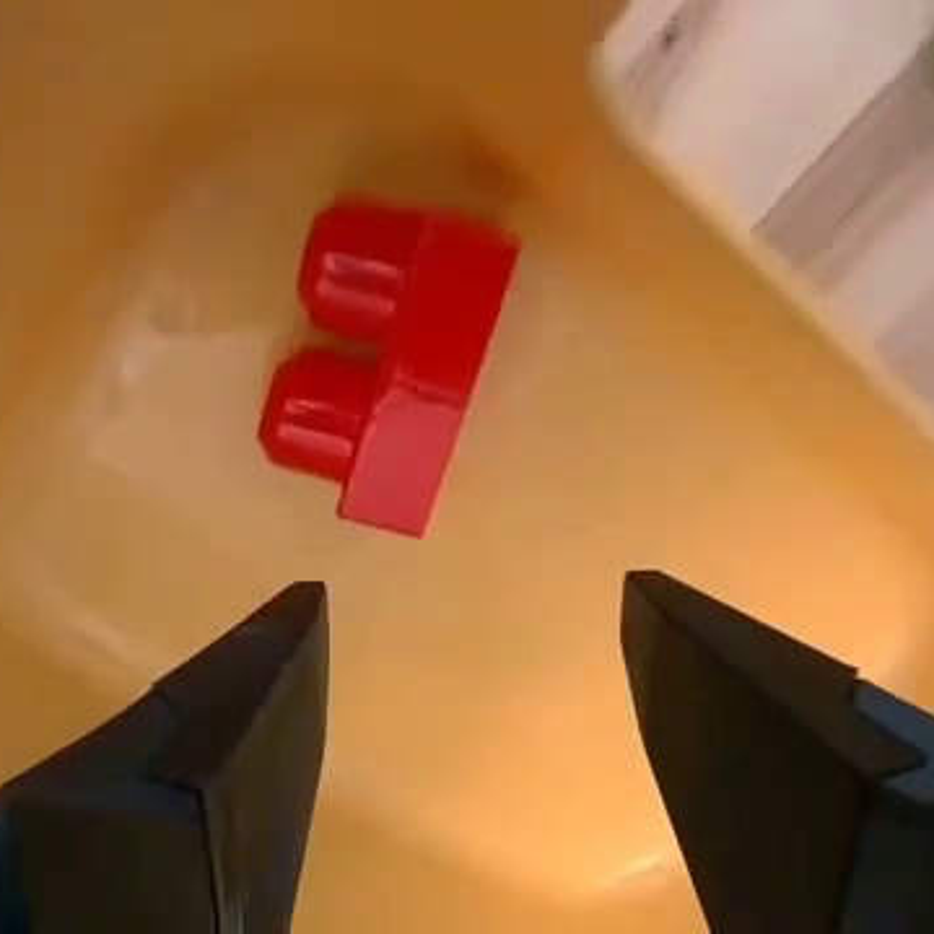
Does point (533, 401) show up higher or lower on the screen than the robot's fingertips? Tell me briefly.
Point (533, 401) is higher in the picture.
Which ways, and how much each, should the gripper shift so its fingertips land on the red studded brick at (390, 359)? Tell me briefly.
Approximately 0.9 cm left, 2.2 cm up and 6.0 cm forward.
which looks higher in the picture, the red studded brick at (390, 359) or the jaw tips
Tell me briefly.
In the picture, the red studded brick at (390, 359) appears higher than the jaw tips.
